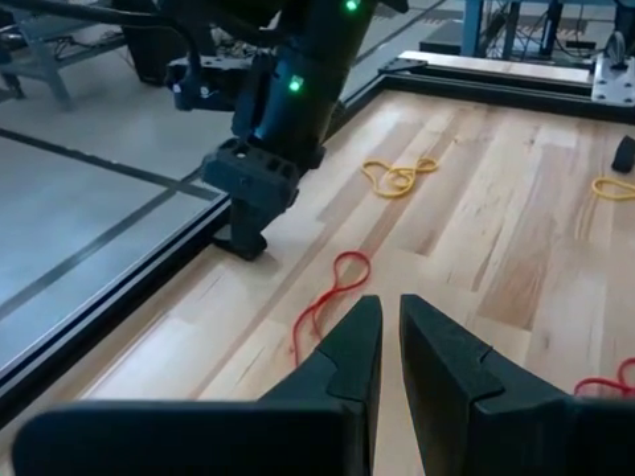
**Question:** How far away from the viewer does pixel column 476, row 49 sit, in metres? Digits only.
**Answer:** 1.511

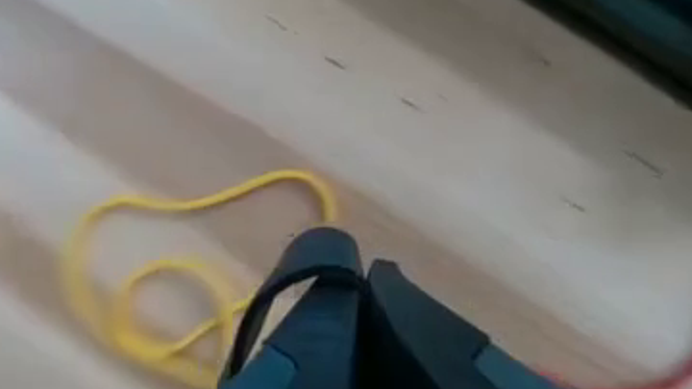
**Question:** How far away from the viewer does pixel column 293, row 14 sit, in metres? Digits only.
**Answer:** 0.164

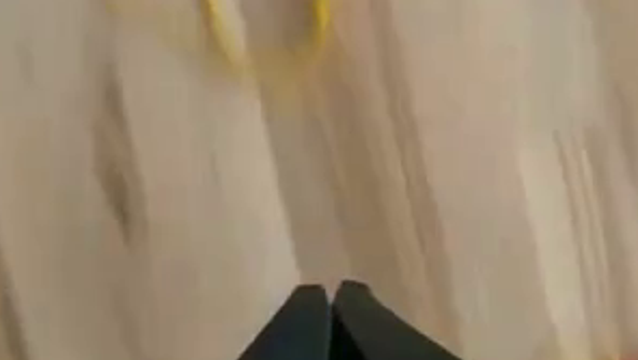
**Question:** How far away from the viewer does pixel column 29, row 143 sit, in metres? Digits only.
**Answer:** 0.212

